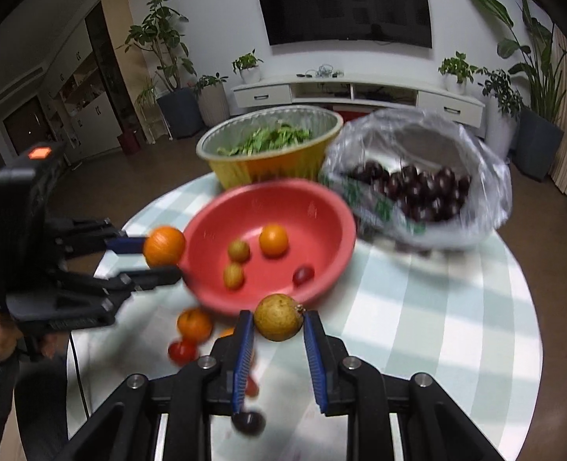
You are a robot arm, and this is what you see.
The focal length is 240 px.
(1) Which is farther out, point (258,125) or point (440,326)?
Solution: Point (258,125)
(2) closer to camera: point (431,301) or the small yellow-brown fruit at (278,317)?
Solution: The small yellow-brown fruit at (278,317)
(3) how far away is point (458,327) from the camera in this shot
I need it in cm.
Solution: 19.0 centimetres
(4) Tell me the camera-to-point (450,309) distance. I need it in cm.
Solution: 20.7 centimetres
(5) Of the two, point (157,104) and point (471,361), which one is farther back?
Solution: Point (157,104)
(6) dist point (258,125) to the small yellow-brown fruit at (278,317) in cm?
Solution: 45.3 centimetres
